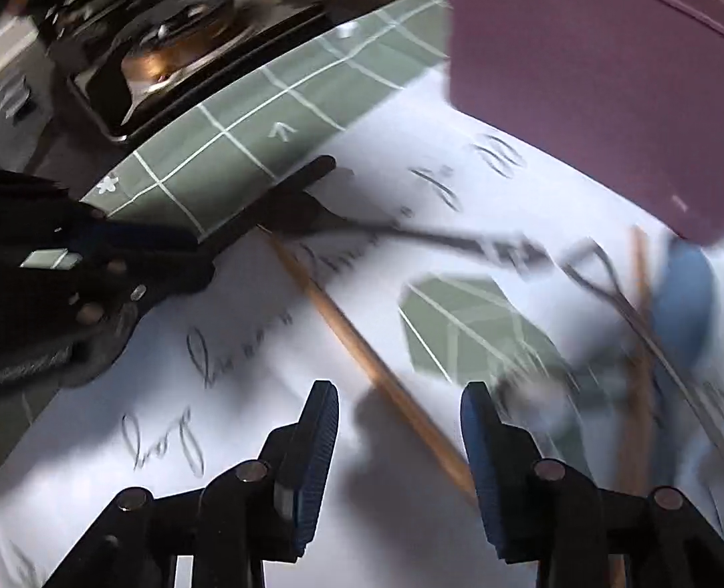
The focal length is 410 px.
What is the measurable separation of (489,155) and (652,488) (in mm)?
173

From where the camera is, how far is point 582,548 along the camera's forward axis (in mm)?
51

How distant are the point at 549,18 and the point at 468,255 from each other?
111 millimetres

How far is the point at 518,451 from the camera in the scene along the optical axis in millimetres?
84

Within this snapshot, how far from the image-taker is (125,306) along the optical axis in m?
0.116

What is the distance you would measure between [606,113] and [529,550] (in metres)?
0.172

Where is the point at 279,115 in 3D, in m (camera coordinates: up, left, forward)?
(0.102, 0.049, 0.218)

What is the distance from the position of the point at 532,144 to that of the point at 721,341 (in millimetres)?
139

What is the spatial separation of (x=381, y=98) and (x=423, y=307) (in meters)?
0.134

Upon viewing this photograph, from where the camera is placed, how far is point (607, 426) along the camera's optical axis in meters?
0.131

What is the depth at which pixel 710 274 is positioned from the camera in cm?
13.4

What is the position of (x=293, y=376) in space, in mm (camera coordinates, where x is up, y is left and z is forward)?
(-31, 26, 153)

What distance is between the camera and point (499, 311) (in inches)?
6.21

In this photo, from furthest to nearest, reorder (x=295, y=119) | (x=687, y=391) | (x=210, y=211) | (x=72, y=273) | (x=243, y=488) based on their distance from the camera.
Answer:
(x=295, y=119) → (x=210, y=211) → (x=687, y=391) → (x=72, y=273) → (x=243, y=488)

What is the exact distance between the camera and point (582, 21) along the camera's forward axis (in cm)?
12.0

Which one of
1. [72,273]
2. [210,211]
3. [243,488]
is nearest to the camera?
[243,488]

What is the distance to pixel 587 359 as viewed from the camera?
0.144 m

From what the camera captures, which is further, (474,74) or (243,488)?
(474,74)

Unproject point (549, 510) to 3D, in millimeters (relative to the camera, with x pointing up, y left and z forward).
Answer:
(-41, -34, 64)

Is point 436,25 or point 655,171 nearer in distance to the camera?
point 655,171

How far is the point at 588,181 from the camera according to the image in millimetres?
180

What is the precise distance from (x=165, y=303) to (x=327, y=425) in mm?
111
